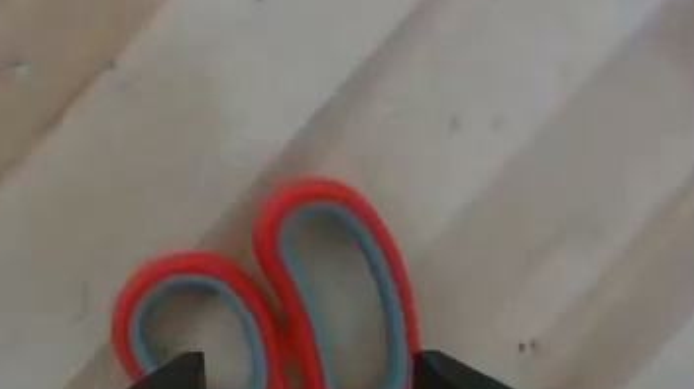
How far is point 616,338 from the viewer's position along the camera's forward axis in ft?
0.655

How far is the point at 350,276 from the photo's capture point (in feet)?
0.569

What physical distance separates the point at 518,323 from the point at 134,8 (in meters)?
0.134

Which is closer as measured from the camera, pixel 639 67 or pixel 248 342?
pixel 248 342

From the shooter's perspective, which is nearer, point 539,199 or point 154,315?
point 154,315

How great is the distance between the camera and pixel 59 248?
0.495 feet

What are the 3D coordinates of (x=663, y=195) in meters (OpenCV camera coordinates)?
(0.089, 0.001, 0.196)

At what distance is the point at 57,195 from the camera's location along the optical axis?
0.149 metres

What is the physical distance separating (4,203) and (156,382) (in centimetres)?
8.6

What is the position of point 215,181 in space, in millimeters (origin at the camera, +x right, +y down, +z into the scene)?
(-34, -3, 160)

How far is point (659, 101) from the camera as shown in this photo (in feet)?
0.628

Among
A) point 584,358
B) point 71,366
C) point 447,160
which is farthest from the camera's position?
point 584,358

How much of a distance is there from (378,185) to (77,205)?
7.7 cm

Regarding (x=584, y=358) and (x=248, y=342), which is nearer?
(x=248, y=342)

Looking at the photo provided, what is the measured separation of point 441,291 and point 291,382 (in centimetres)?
4.9

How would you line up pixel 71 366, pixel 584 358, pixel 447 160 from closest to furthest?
pixel 71 366
pixel 447 160
pixel 584 358

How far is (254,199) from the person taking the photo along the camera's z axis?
163 mm

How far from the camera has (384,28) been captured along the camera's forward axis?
0.548 feet

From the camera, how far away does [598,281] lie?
0.640ft

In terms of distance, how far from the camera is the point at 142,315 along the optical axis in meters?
0.154

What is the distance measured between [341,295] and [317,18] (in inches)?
2.82

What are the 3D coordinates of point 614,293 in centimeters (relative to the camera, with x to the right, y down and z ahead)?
(7.8, 3.0, 19.7)

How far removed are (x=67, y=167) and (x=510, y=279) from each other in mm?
124
